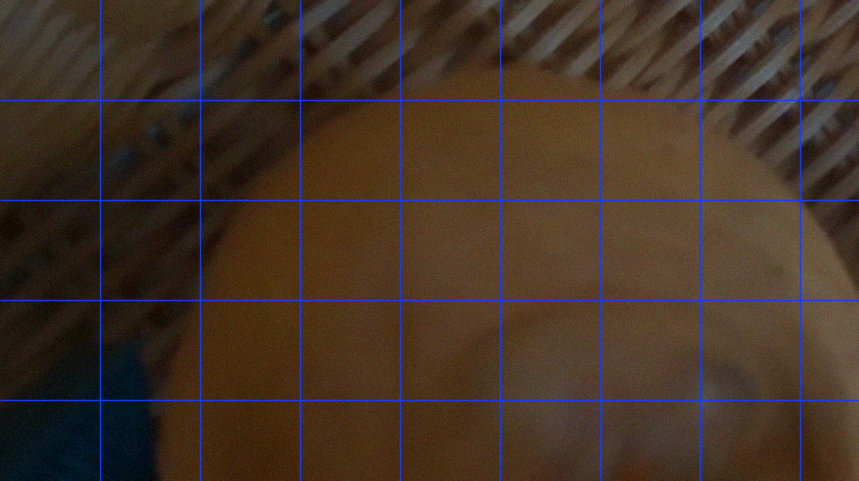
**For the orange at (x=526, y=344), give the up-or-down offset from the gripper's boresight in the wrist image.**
1.7 cm up

